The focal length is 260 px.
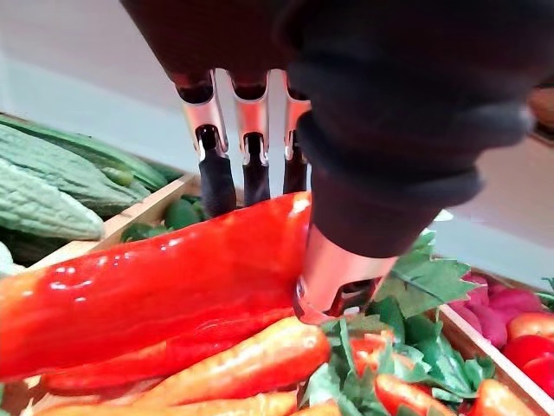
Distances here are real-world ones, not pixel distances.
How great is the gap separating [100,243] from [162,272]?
159 millimetres

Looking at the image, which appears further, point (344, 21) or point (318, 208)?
point (318, 208)

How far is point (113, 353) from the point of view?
0.354 feet

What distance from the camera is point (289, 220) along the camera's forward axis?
0.104m

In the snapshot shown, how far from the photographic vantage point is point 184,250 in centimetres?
10.5

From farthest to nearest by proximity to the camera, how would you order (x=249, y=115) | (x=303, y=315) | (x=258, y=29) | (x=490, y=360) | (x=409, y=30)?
(x=490, y=360) → (x=249, y=115) → (x=303, y=315) → (x=258, y=29) → (x=409, y=30)

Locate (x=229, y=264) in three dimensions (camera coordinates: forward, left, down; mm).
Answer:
(103, 22, 19)

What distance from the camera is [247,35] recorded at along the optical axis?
0.069 meters

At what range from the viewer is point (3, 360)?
0.099 m

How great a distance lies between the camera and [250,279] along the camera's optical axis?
0.103 m

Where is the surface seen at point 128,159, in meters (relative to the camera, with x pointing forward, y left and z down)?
(0.378, 0.224, -0.081)

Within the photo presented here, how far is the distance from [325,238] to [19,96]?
0.795m

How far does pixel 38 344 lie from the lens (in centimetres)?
10.0

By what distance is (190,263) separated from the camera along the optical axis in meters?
0.103

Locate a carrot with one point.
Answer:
[251,365]

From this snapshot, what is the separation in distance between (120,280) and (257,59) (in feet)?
0.306

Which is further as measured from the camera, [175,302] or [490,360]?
[490,360]

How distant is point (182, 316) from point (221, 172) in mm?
71
